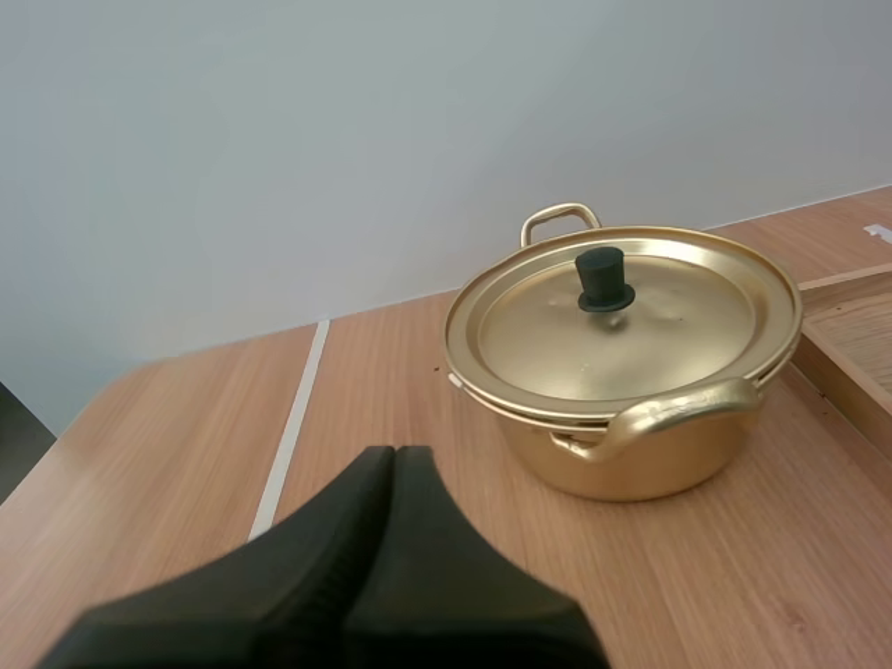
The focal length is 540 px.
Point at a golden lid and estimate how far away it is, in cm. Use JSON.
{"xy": [714, 314], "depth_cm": 24.8}
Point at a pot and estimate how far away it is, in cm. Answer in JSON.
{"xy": [623, 351], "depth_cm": 23.9}
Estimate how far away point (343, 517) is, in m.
0.08
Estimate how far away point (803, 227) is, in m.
0.43
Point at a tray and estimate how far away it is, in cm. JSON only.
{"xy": [843, 354], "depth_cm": 27.1}
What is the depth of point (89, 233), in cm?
44.8
